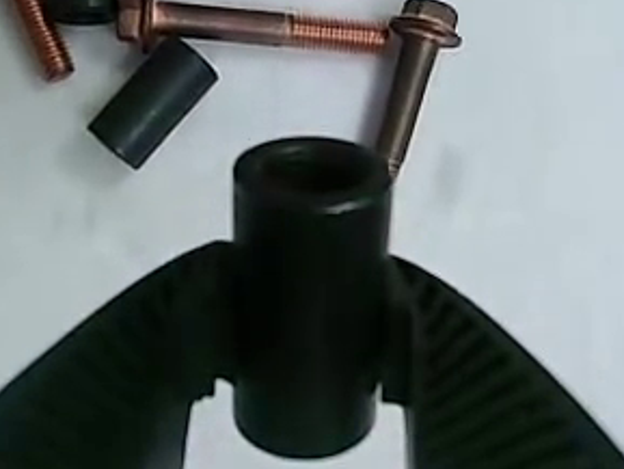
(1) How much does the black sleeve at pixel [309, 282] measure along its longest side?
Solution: 42 millimeters
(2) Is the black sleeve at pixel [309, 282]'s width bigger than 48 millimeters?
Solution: No
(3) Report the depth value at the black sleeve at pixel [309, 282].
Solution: 118 millimeters
